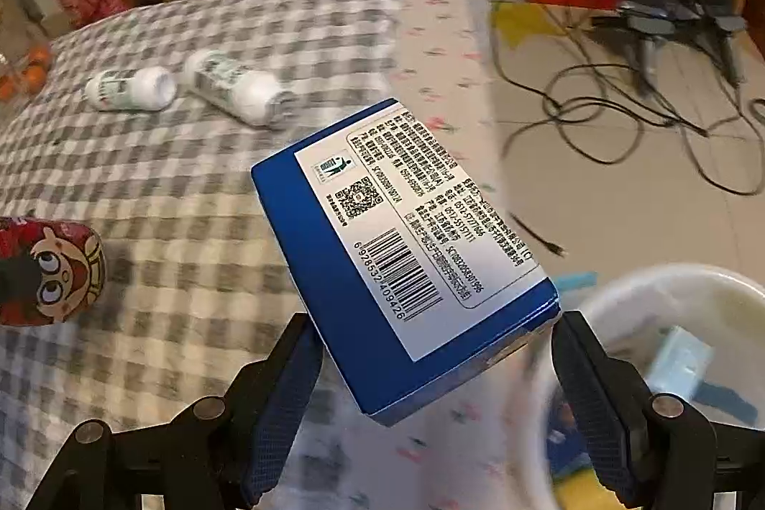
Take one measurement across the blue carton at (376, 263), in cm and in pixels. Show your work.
Real size ≈ 5.5 cm
Edge pixels: (305, 305), (487, 199)
Size in the image = √((487 - 305)² + (305 - 199)²) = 211 px
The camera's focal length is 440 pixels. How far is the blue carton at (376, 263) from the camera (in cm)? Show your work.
Distance = focal length × real size / size in the image = 440 × 5.5 / 211 = 11.5 cm
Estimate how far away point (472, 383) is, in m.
0.198
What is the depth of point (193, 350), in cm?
20.9
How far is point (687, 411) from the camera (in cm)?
7.0
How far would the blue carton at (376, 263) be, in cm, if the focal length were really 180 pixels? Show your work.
Distance = focal length × real size / size in the image = 180 × 5.5 / 211 = 4.7 cm
